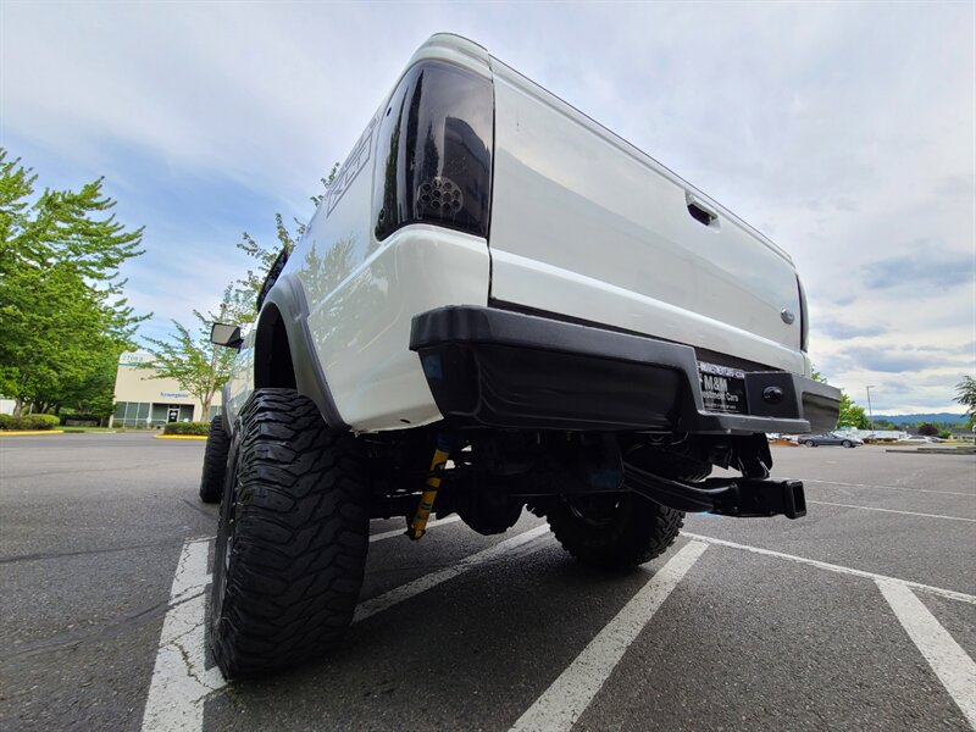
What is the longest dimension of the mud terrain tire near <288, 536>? 0.89 meters
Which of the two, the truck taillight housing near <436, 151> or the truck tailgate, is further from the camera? The truck tailgate
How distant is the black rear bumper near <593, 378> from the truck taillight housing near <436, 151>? 0.72 meters
